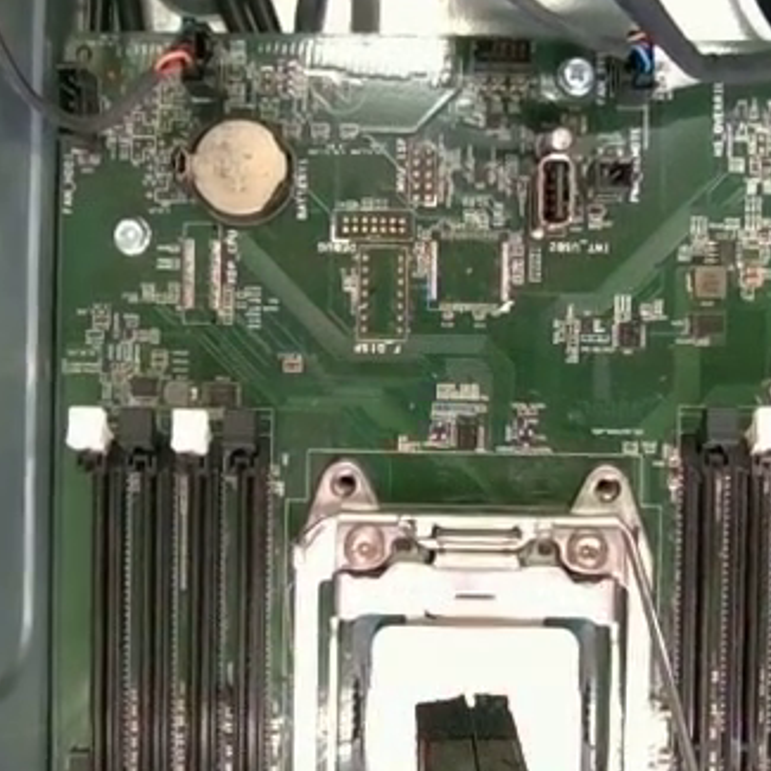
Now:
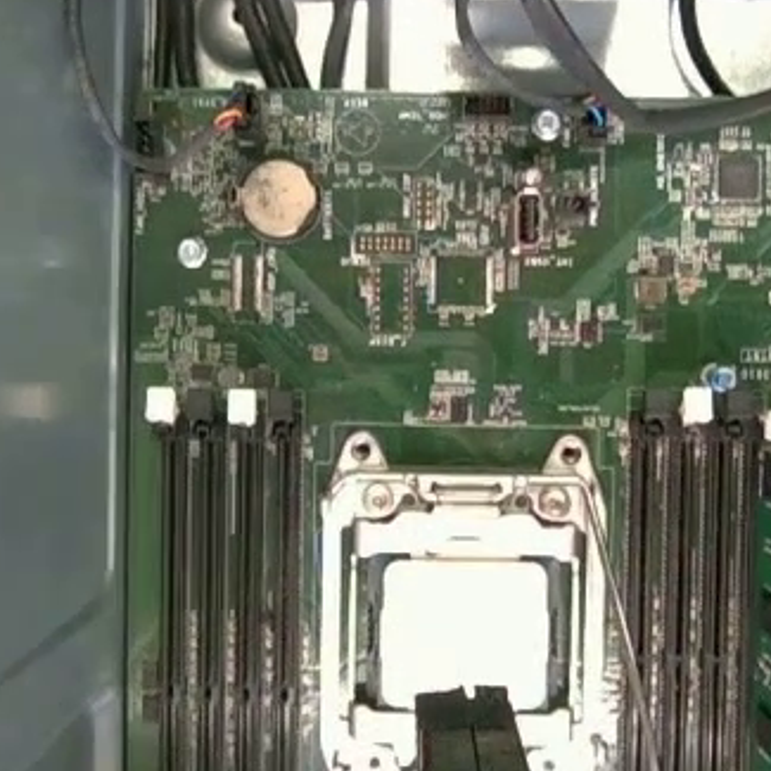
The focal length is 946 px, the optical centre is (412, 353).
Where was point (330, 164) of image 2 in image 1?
[306, 126]
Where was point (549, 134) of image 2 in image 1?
[579, 87]
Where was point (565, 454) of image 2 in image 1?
[601, 488]
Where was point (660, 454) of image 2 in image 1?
[720, 489]
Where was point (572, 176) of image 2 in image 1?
[609, 140]
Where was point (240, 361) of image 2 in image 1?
[193, 372]
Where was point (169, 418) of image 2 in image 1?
[98, 445]
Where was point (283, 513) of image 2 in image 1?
[246, 563]
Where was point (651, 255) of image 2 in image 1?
[707, 238]
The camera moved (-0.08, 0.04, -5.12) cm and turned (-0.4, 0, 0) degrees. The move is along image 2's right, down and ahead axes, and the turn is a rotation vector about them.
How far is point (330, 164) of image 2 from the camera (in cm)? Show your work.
Match in image 1: (306, 126)
Lens distortion: small
With the camera's turn undone = (306, 126) rotated by (0.4, 0, 0) degrees = (306, 119)
Shift in y = 119 - 164 = -45 px
Pixels from centre = 119 - 353 = -234 px
Depth = (focal length × move down - pixels from centre × move ahead) / shift = (946 × 0.04 - (-234) × (-5.12)) / (-45) = (37.84 - 1198.08) / (-45) = -1160.24 / (-45) = 25.8 cm
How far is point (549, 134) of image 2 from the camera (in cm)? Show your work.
Match in image 1: (579, 87)
Lens distortion: small
With the camera's turn undone = (579, 87) rotated by (0.4, 0, 0) degrees = (579, 80)
Shift in y = 80 - 134 = -54 px
Pixels from centre = 80 - 353 = -273 px
Depth = (focal length × move down - pixels from centre × move ahead) / shift = (946 × 0.04 - (-273) × (-5.12)) / (-54) = (37.84 - 1397.76) / (-54) = -1359.92 / (-54) = 25.2 cm
